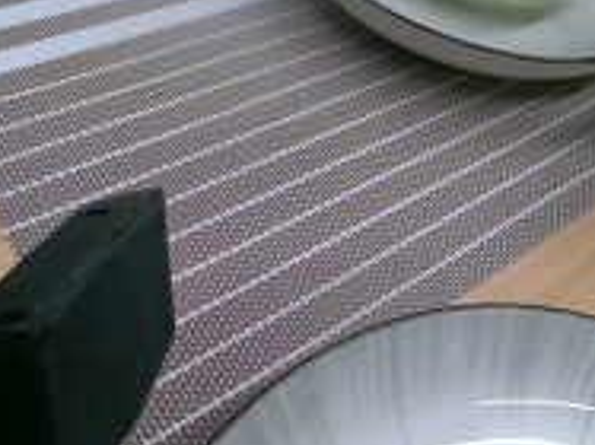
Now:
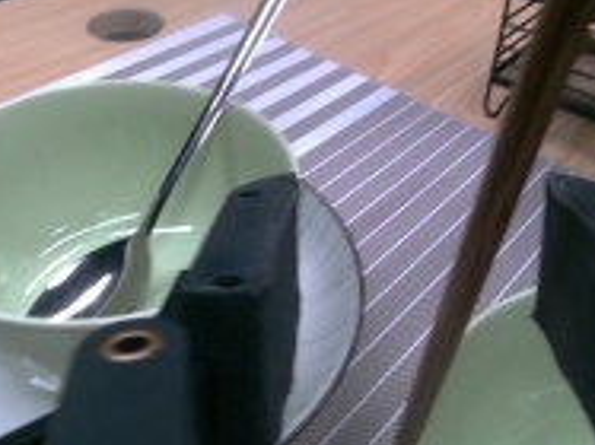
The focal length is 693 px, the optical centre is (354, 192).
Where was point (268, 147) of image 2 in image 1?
out of view
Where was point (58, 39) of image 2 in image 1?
out of view
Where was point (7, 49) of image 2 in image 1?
out of view
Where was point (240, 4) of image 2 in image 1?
out of view
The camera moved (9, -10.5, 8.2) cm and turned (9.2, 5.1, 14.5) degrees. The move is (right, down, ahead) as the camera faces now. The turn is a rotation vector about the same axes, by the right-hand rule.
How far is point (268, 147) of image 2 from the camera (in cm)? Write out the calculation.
Match in image 1: out of view, so can't triangulate
Estimated depth ~ 24.8 cm
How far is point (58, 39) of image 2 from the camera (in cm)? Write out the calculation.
Match in image 1: out of view, so can't triangulate
Estimated depth ~ 43.4 cm
